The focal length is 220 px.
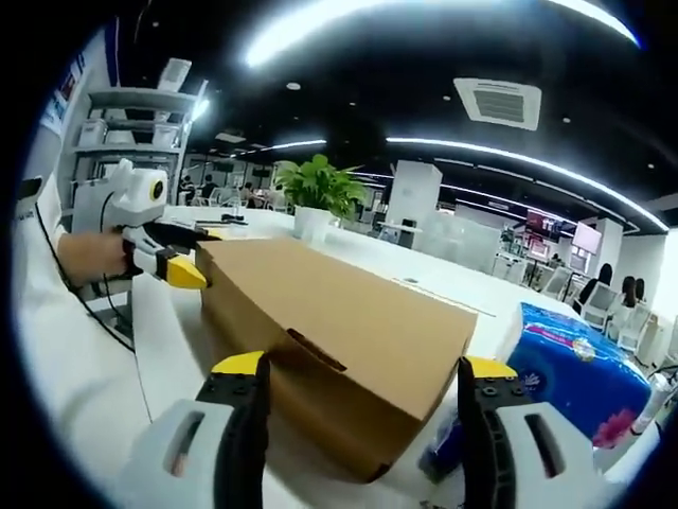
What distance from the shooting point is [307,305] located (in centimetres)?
14.0

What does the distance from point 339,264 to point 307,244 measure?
562 mm

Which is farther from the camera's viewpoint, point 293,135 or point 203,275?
point 293,135

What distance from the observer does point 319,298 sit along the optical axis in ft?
0.50

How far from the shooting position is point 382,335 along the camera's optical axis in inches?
4.79

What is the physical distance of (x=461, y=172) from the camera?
5080 mm

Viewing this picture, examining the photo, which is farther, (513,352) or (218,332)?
(218,332)

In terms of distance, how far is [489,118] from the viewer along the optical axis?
2.02 meters

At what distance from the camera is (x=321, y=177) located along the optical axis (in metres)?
0.78

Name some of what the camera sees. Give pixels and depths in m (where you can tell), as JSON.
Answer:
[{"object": "shoe box", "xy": [339, 318], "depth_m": 0.132}, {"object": "potted plant", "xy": [318, 196], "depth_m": 0.793}, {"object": "worktop", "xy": [424, 270]}, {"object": "blue tissue pack", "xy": [576, 366]}]

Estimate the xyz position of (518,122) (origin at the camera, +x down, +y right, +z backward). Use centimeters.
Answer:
(-165.4, 197.9, -179.1)

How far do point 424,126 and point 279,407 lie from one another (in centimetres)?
396.7

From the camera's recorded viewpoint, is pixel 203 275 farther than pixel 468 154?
No

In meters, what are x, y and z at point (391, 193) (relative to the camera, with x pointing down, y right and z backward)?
(-1.577, 0.862, -5.252)

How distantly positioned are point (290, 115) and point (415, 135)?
2.39 m

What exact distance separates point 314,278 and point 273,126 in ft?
16.93

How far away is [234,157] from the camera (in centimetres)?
476.0

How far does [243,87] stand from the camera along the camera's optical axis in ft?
7.87
